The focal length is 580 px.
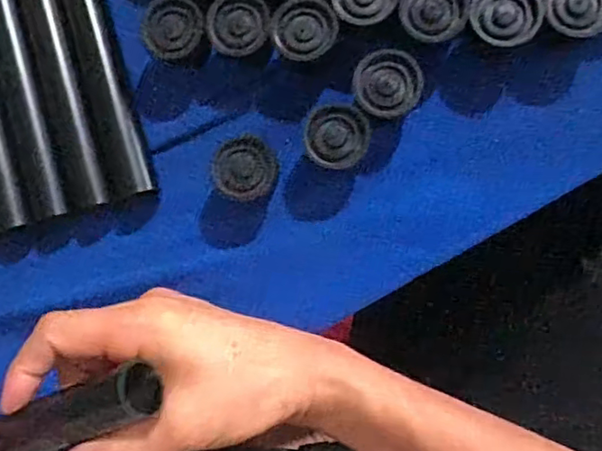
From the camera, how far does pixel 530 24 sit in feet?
0.95

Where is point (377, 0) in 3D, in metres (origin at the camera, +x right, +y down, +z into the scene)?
(0.040, -0.118, 0.301)

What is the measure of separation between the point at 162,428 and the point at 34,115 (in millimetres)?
198

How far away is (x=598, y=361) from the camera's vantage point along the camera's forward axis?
0.49 m

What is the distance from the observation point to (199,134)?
345mm

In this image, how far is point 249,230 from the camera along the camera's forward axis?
342mm

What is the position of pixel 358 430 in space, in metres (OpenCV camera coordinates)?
(0.028, 0.100, 0.288)

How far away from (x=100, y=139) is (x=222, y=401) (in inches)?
6.51

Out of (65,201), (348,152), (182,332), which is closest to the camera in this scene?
(182,332)

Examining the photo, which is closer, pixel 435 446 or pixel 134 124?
pixel 435 446

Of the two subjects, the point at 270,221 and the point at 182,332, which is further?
the point at 270,221

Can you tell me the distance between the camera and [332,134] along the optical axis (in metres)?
0.30

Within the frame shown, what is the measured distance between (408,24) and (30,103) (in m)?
0.22

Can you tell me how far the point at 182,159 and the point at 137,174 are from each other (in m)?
0.03

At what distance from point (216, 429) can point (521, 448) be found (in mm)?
150

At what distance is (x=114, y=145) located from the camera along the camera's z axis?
0.33 meters

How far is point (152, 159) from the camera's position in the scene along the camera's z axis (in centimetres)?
34.4

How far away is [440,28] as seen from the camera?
297 millimetres

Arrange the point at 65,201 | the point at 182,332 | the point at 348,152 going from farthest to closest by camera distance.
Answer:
the point at 65,201 → the point at 348,152 → the point at 182,332

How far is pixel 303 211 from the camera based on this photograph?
338mm

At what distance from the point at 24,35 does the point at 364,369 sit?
275mm

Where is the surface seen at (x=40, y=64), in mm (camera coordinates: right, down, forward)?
(-154, -95, 343)
